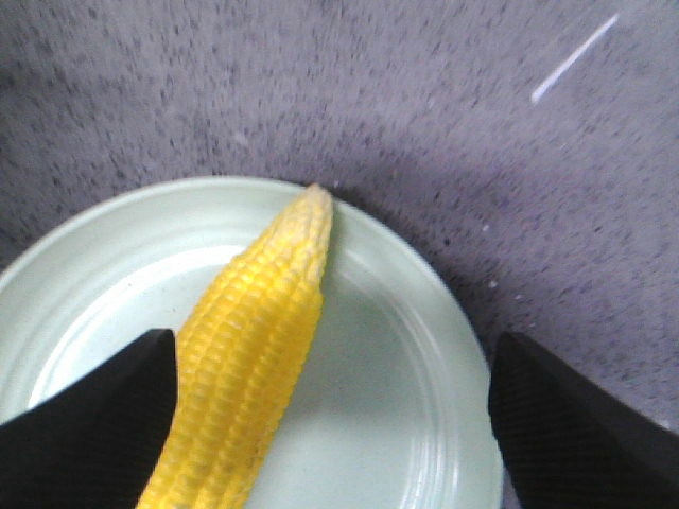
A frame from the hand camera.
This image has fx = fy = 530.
Taking the corn as the fixed target, in which direction, right or left, must the green plate located at <385, 426> travel within the frame?
left
Up or down in the image: which way must the corn move to reach the green plate located at <385, 426>?
down
